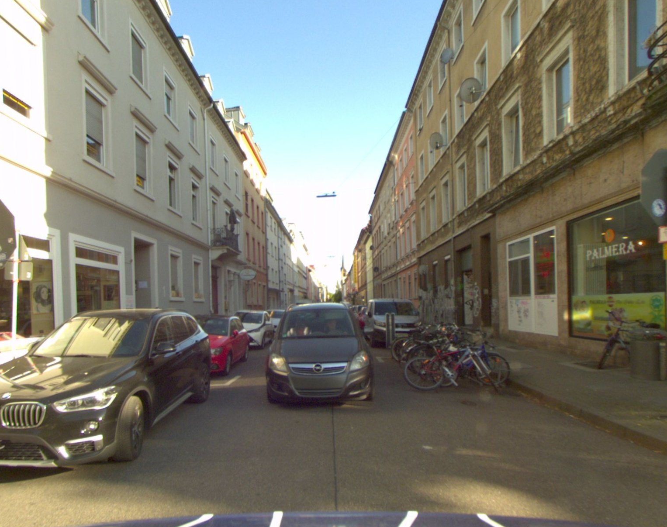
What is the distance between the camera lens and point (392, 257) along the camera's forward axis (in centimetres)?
3984

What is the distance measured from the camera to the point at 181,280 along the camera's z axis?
1578 cm

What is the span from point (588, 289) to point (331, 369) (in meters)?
7.33

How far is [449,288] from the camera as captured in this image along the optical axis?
70.2ft

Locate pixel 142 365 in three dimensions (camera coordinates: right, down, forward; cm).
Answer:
(-229, 120, 435)

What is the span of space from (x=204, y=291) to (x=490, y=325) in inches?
494

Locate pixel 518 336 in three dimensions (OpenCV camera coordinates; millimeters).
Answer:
(5501, 2307, 12877)

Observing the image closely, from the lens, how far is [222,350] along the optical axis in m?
8.80

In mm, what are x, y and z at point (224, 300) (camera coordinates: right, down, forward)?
(-6361, 2119, 22002)

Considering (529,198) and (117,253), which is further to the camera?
(529,198)

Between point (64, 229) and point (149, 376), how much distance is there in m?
6.39

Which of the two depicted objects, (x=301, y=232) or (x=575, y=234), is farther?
(x=301, y=232)

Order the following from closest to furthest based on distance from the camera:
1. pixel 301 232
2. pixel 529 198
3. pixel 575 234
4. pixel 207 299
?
1. pixel 575 234
2. pixel 529 198
3. pixel 207 299
4. pixel 301 232

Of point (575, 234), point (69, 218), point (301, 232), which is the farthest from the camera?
point (301, 232)

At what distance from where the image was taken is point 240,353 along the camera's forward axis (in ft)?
33.6

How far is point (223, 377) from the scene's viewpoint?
8.79 m

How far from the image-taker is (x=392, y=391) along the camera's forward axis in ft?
25.8

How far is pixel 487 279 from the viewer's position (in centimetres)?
1630

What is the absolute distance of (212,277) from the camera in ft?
64.5

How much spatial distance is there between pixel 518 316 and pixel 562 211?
3.58 metres

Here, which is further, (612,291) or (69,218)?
(612,291)

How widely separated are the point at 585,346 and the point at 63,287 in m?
12.0

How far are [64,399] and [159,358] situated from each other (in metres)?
1.29
